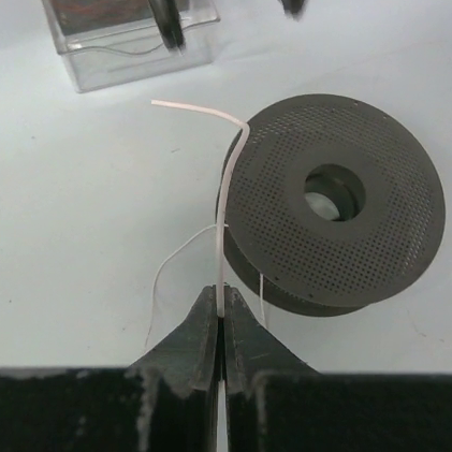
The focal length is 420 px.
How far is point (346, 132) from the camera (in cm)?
38.1
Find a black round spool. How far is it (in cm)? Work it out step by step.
Pixel: (333, 148)
Edges: (229, 190), (444, 226)
Apparent size = √((444 − 229)² + (226 − 190)²) = 218 px
Physical size ≈ 19.0 cm
Depth = focal length × physical size ÷ apparent size = 420 × 19.0 ÷ 218 = 36.6 cm
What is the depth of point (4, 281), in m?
0.380
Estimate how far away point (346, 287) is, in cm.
33.8
